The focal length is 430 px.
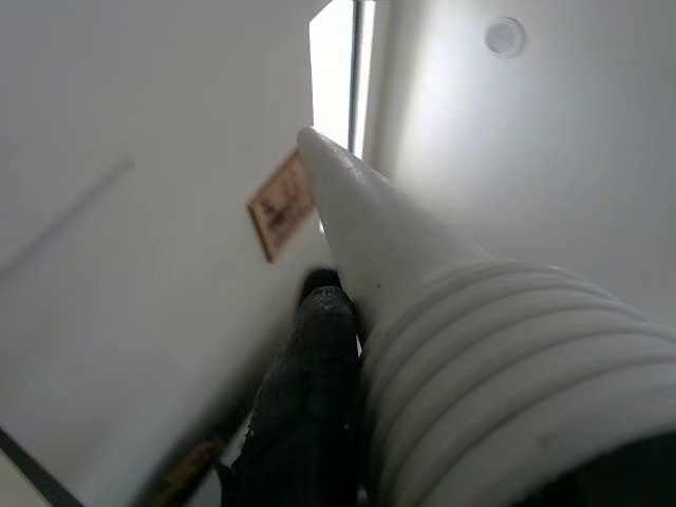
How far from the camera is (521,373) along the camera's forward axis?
2.43 inches

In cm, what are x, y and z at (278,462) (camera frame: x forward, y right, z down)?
(6.2, -0.9, 3.0)

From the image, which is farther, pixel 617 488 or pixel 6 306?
pixel 6 306

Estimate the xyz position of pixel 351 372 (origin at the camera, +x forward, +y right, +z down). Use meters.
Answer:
(0.070, 0.001, 0.019)

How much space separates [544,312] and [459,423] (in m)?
0.023

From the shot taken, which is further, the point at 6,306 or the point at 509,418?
the point at 6,306

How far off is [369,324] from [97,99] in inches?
35.90

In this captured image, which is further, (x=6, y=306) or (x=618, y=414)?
(x=6, y=306)

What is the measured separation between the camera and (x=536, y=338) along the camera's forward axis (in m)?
0.065

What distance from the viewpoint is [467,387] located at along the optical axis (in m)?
0.064

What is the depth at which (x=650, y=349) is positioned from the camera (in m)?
0.062

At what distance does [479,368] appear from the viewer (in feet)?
0.213

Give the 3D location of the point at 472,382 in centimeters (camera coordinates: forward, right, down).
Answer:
(6.4, 1.9, 1.9)

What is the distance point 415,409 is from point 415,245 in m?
0.030

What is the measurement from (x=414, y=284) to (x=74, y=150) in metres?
0.916

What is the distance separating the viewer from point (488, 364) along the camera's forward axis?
65mm

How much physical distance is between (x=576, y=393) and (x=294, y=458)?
40mm

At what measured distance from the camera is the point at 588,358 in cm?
6.1

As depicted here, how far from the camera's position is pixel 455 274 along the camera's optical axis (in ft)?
0.230

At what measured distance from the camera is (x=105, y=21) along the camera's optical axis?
2.544 feet
